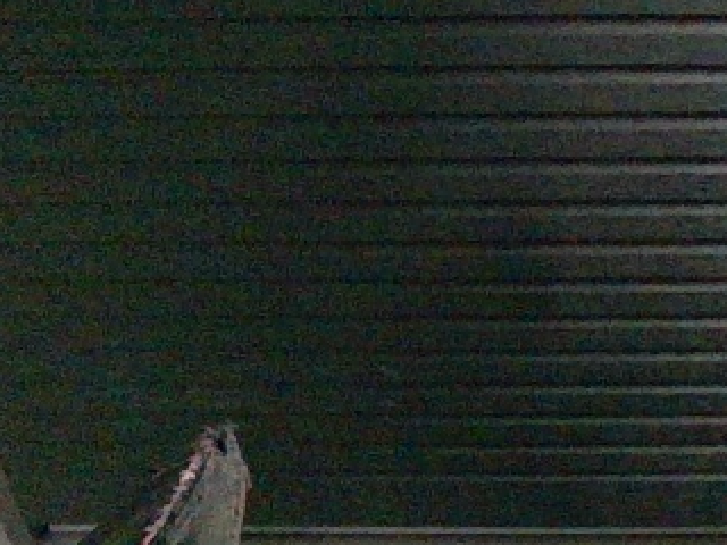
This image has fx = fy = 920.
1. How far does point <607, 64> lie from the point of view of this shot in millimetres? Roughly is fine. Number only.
386
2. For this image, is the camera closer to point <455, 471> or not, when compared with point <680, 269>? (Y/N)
N
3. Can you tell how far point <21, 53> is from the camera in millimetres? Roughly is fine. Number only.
434
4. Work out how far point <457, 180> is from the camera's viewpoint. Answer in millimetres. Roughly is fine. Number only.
430
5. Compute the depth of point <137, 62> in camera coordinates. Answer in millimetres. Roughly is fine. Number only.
425
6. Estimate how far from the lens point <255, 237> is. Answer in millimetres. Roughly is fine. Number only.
466
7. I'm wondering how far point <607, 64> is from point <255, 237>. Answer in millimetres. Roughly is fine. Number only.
192
